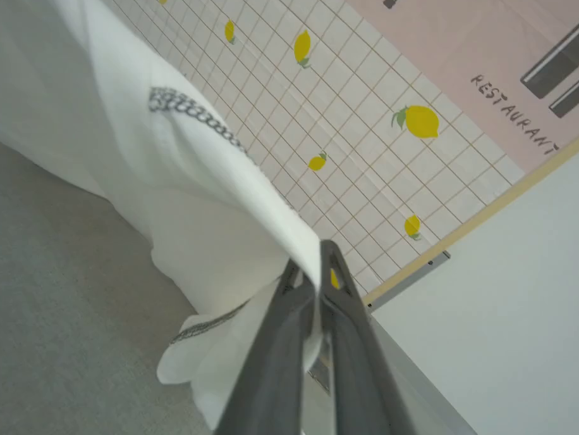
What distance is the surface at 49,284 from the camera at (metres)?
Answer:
I'd estimate 0.232 m.
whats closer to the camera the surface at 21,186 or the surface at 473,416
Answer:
The surface at 21,186, I think.
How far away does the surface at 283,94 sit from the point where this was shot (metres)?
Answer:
Roughly 0.656 m from the viewpoint.
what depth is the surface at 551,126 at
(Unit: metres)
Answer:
Somewhere near 0.448 m.
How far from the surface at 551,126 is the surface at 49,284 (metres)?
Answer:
That's roughly 0.644 m.
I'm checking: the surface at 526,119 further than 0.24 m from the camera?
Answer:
yes
